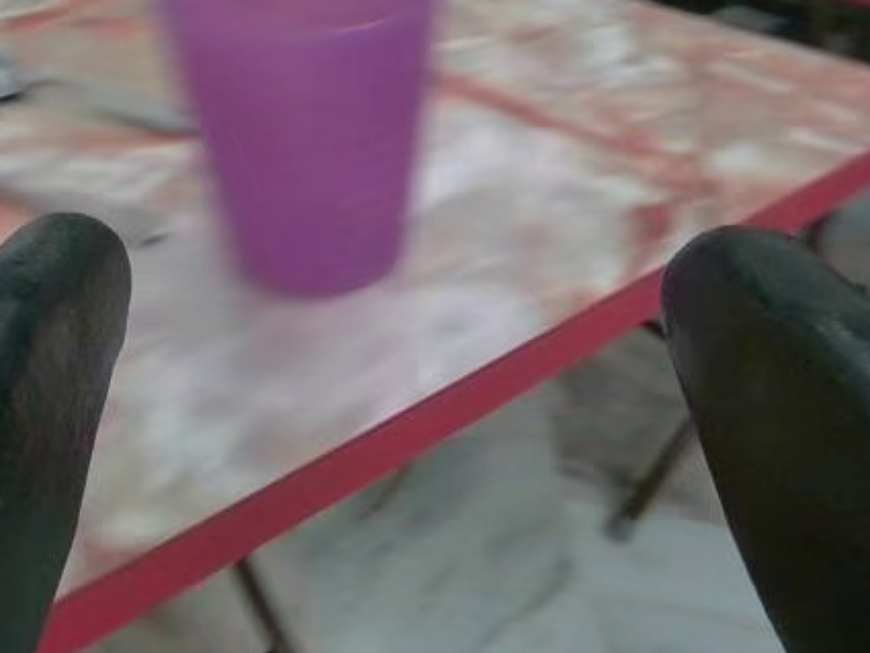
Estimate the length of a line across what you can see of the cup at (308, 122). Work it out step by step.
Physical size ≈ 5.6 cm
Opposite edges: (197, 122), (418, 122)
Size in the image = 418 − 197 = 221 px
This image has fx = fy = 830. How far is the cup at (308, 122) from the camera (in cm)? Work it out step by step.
Distance from the camera = focal length × physical size ÷ size in the image = 830 × 5.6 ÷ 221 = 21.0 cm
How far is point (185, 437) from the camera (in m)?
0.19
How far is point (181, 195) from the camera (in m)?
0.28
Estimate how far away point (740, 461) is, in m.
0.08
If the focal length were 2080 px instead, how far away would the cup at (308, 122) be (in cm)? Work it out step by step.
Distance from the camera = focal length × physical size ÷ size in the image = 2080 × 5.6 ÷ 221 = 52.7 cm
